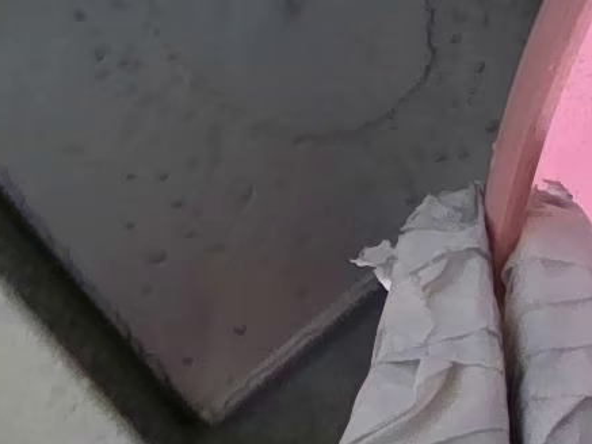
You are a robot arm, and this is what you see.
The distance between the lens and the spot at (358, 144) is sixty centimetres.
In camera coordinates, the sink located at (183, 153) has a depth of fifty-eight centimetres.
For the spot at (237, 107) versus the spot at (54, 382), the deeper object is the spot at (237, 107).
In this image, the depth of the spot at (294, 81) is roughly sixty centimetres.
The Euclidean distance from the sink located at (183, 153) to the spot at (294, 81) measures nine centimetres.
